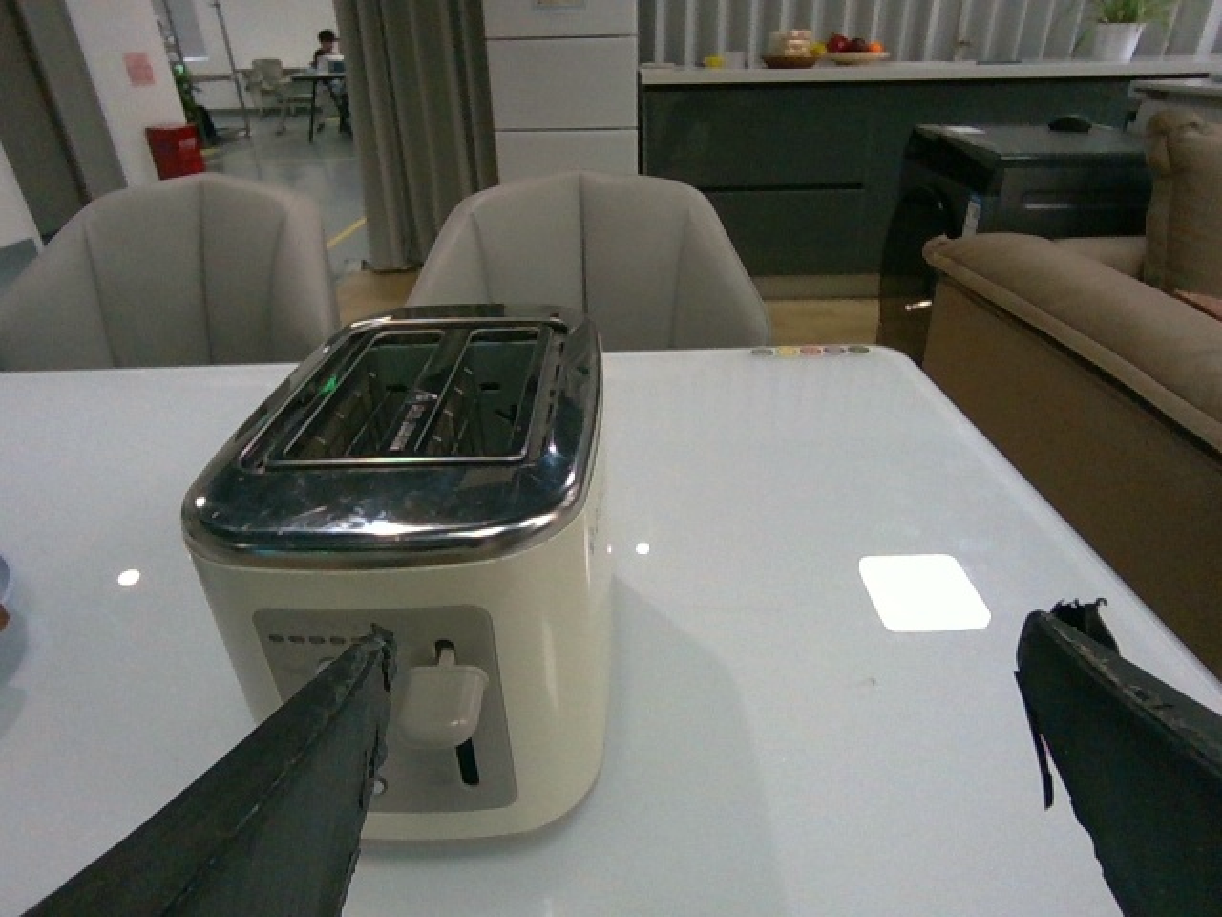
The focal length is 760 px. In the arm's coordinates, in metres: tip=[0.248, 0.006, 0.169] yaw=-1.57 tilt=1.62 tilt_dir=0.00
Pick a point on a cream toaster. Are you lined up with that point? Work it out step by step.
Cream toaster: at (413, 572)
Going straight down, the gripper lands: below the picture
Error right in the picture ≈ -0.076 m
Error up in the picture ≈ 0.127 m
Picture right, in the arm's axes = (cos(yaw), sin(yaw)) = (cos(-1.57), sin(-1.57)) = (0.001, -1.000)
Picture up, in the arm's axes = (-sin(yaw), cos(yaw)) = (1.000, 0.001)
Move = error right × picture right + error up × picture up = -0.076 × (0.001, -1.000) + 0.127 × (1.000, 0.001) = (0.127, 0.076) m
Goal = tip + move = (0.248, 0.006) + (0.127, 0.076) = (0.375, 0.082) m
Length of the move = √(0.127² + 0.076²) = 0.148 m
Lined up (within 0.02 m)? 0.148 ≥ 0.02, so no
